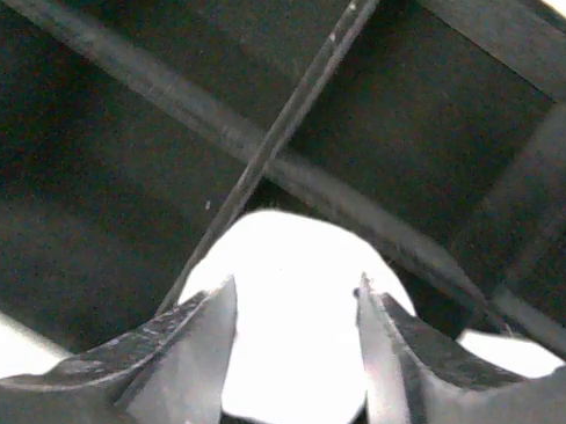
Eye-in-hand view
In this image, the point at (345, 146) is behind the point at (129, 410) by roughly 11.4 cm.
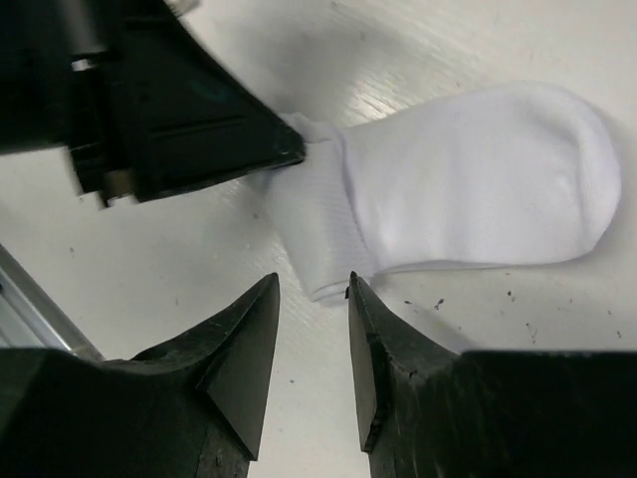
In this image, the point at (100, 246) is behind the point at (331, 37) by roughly 6.8 cm.
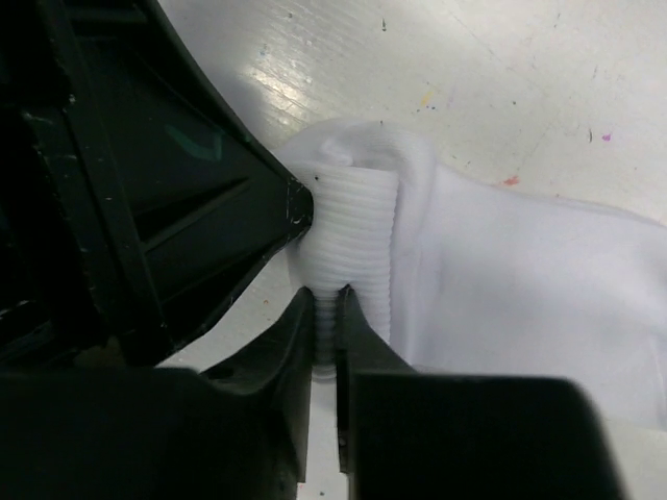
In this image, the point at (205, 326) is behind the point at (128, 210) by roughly 2.1 cm.
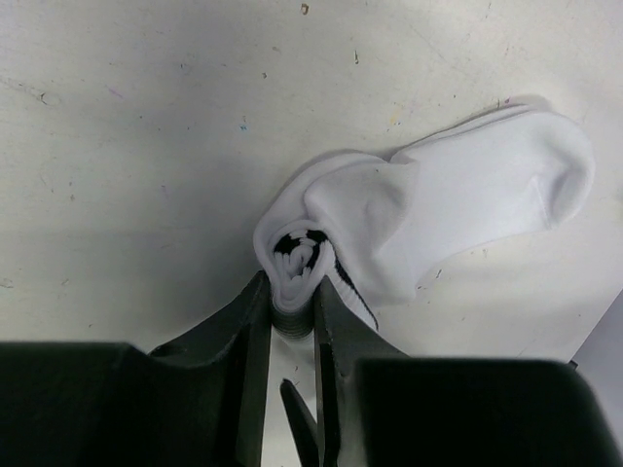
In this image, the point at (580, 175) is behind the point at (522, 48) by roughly 5.0 cm.
